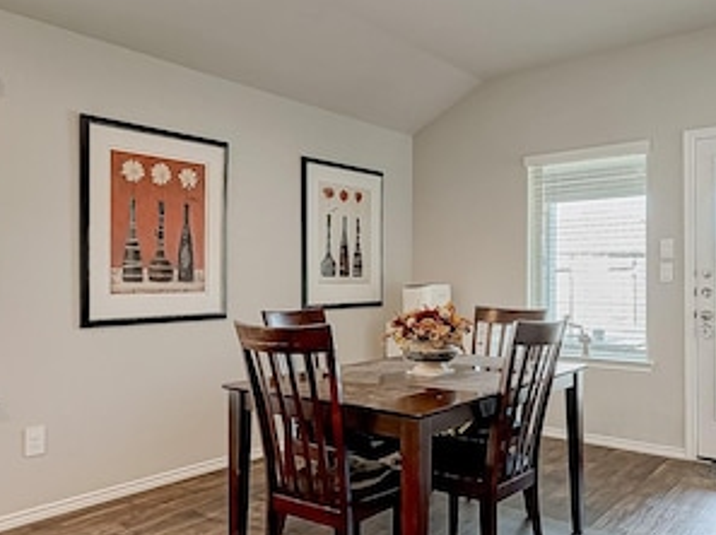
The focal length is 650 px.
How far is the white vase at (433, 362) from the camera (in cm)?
280.1
